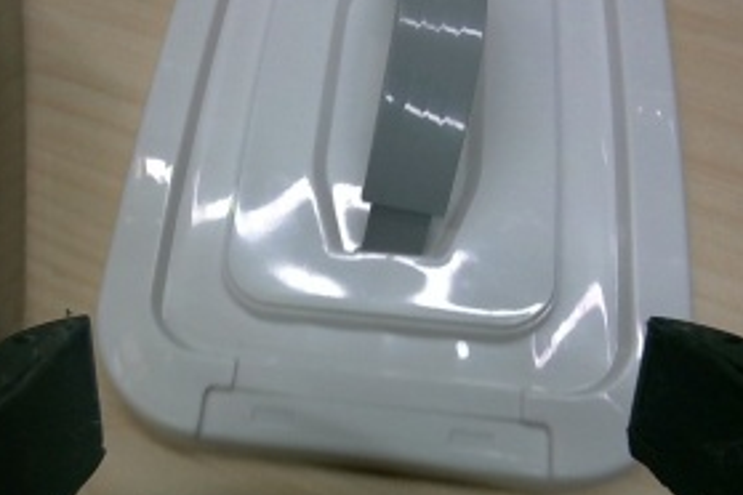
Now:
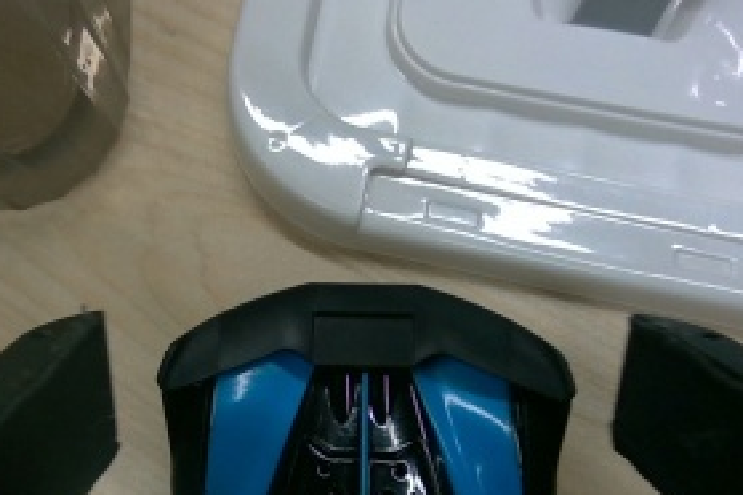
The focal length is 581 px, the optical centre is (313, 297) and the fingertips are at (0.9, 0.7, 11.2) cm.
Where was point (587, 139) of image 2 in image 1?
[382, 342]
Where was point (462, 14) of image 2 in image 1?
[277, 252]
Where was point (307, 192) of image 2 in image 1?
[157, 411]
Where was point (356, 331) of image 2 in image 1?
out of view
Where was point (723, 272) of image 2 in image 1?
[488, 446]
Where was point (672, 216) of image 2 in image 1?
[446, 404]
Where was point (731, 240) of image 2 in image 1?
[492, 420]
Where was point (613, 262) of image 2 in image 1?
[405, 444]
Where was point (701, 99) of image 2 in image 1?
[464, 304]
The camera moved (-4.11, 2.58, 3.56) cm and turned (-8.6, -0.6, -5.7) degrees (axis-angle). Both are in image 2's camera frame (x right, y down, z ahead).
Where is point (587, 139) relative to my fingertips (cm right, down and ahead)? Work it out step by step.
Same point in image 1: (382, 342)
Lens distortion: small
Corrected for the turn = (382, 342) rotated by (8.6, 0.6, 5.7) degrees = (388, 262)
Parallax in x = 388 - 587 = -199 px
Pixels from centre = 388 - 313 = 75 px
Depth = (focal length * move right - pixels from centre * move ahead) / parallax = (581 * (-4.11) - 75 * 3.56) / (-199) = (-2387.91 - 267) / (-199) = -2654.91 / (-199) = 13.3 cm
Right of the camera = (x - centre x) * depth / focal length = (587 - 313) * 13.3 / 581 = 6.3 cm
Down from the camera = (y - centre y) * depth / focal length = (139 - 297) * 13.3 / 581 = -3.6 cm
Offset = (right, down, depth) - fingertips = (6.3, -3.6, 13.3) - (0.9, 0.7, 11.2) = (5.4, -4.3, 2.1) cm
Would the fingertips close on that exact spot? no
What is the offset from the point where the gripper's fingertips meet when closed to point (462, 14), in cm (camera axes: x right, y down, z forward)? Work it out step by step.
Same point in image 1: (277, 252)
Lens distortion: small
Corrected for the turn = (277, 252) rotated by (8.6, 0.6, 5.7) degrees = (291, 160)
Parallax in x = 291 - 462 = -171 px
Pixels from centre = 291 - 313 = -22 px
Depth = (focal length * move right - pixels from centre * move ahead) / parallax = (581 * (-4.11) - (-22) * 3.56) / (-171) = (-2387.91 - (-78.32)) / (-171) = -2309.59 / (-171) = 13.5 cm
Right of the camera = (x - centre x) * depth / focal length = (462 - 313) * 13.5 / 581 = 3.5 cm
Down from the camera = (y - centre y) * depth / focal length = (14 - 297) * 13.5 / 581 = -6.6 cm
Offset = (right, down, depth) - fingertips = (3.5, -6.6, 13.5) - (0.9, 0.7, 11.2) = (2.6, -7.3, 2.3) cm
Would the fingertips close on that exact spot? no
